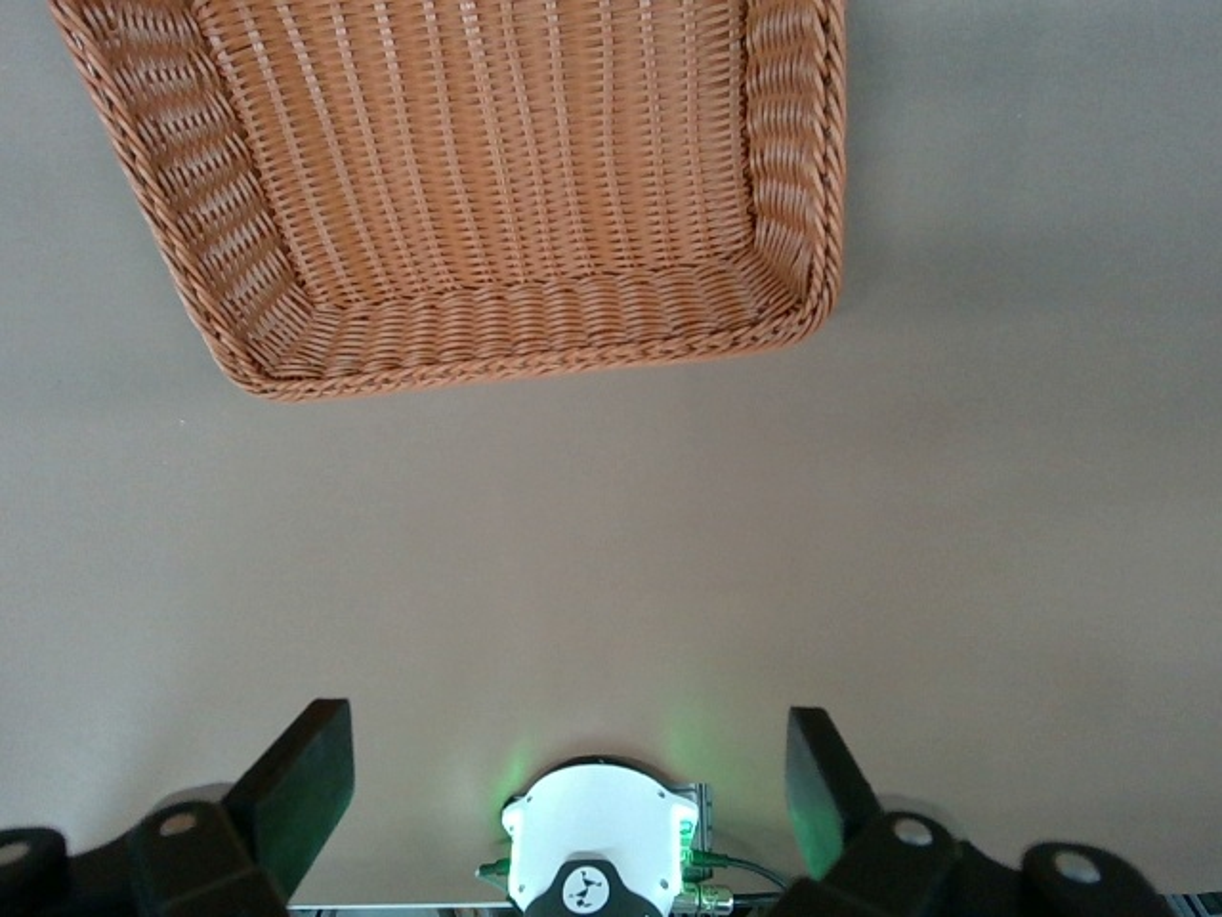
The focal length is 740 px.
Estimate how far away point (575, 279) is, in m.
0.440
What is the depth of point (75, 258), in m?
0.446
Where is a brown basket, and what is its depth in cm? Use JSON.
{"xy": [396, 191], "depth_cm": 41.5}
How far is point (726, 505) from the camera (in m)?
0.529
